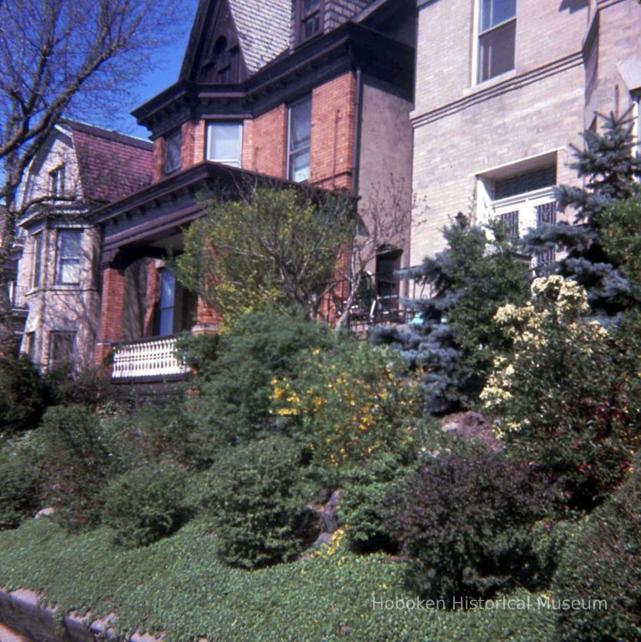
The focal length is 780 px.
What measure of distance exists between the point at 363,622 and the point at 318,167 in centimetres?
1331

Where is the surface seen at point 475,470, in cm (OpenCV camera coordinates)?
(101, 97, 511)

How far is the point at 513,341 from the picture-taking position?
7645 millimetres

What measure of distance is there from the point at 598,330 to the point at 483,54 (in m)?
8.98

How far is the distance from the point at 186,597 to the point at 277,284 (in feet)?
21.5

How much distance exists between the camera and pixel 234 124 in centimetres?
2025

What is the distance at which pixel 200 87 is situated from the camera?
2016 centimetres

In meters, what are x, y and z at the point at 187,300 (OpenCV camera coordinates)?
(-3.71, -0.58, 21.83)

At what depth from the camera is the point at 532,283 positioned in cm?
859

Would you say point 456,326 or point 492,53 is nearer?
point 456,326

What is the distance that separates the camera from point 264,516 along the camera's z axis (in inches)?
262

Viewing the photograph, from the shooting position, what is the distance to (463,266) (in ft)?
30.2

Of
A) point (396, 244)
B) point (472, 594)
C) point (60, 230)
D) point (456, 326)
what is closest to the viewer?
point (472, 594)

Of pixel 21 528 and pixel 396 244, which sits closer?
pixel 21 528

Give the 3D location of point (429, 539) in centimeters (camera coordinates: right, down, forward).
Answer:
(68, 137, 490)

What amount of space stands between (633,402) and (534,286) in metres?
2.55

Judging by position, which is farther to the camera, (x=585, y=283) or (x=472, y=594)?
(x=585, y=283)

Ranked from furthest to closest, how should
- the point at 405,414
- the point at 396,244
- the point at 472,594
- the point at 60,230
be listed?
the point at 60,230 → the point at 396,244 → the point at 405,414 → the point at 472,594

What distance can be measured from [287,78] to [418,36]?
13.8 feet

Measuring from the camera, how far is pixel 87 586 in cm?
708

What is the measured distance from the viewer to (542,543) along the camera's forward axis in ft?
17.3

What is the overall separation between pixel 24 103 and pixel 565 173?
1322 centimetres

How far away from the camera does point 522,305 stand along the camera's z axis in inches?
327
